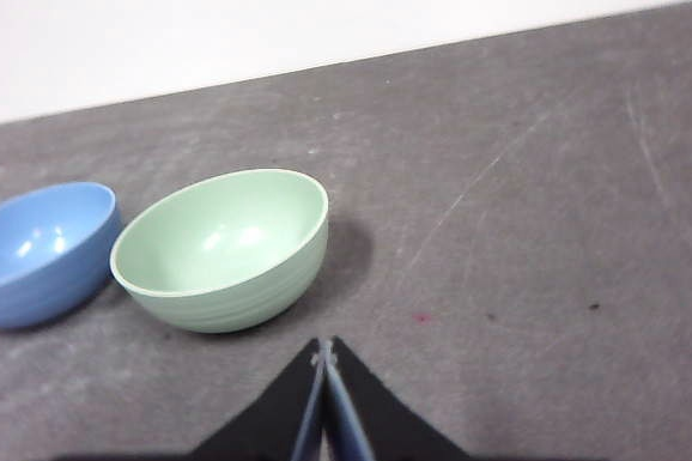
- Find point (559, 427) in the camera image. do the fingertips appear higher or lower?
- Higher
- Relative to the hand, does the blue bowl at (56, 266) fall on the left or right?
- Left
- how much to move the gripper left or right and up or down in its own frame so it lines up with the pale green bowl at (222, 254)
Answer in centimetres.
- Left 7.6 cm, then down 7.6 cm
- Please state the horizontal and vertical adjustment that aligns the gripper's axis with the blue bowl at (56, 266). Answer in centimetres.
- Left 17.1 cm, then down 6.3 cm
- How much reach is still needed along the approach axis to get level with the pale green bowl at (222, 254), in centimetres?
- 26.3 cm
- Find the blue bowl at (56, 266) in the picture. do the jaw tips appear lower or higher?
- Lower
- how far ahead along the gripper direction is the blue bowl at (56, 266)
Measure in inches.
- 8.4 in
